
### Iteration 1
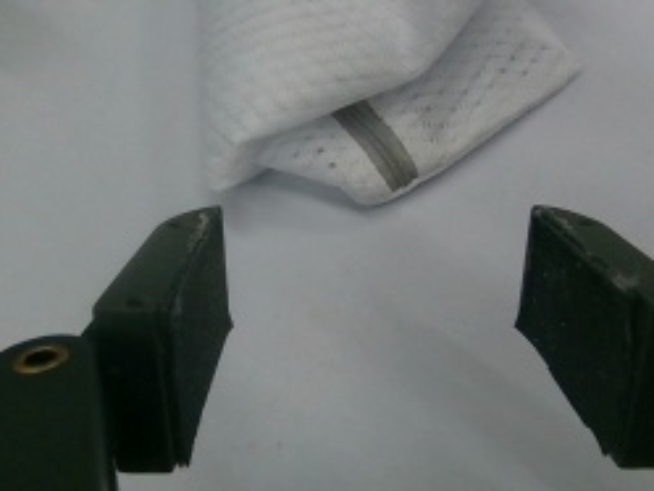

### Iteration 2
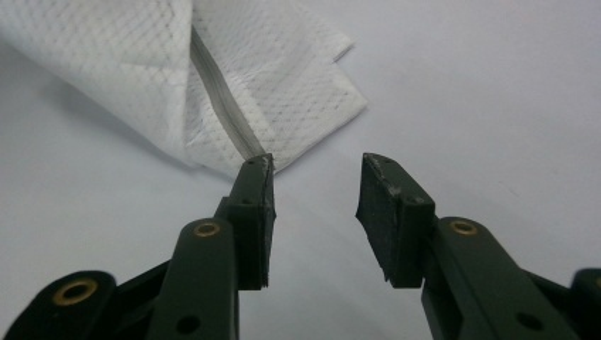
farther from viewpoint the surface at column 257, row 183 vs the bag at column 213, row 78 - The bag at column 213, row 78.
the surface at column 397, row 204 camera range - 7.5cm.
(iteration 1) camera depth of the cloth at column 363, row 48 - 16.9cm.
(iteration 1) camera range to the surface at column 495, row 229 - 16.6cm.
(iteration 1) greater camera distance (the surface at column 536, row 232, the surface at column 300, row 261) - The surface at column 300, row 261.
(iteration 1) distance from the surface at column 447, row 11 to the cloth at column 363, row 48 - 2.6cm.
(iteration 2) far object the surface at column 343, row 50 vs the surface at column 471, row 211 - The surface at column 343, row 50.
